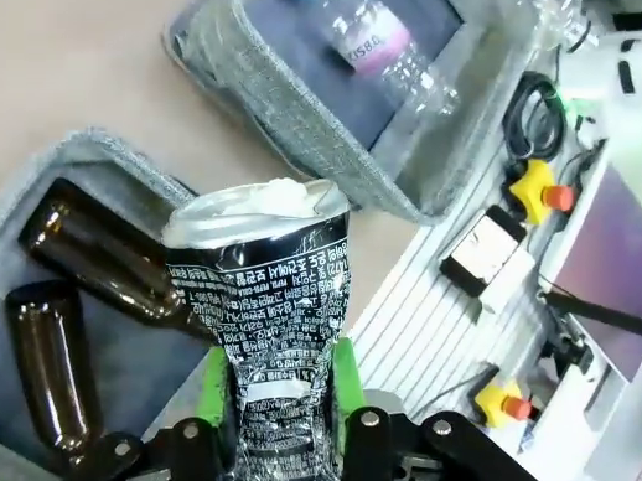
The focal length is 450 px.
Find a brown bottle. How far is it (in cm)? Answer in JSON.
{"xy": [72, 233], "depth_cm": 25.8}
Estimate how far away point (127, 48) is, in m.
0.29
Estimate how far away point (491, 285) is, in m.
0.59
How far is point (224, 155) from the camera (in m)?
0.34
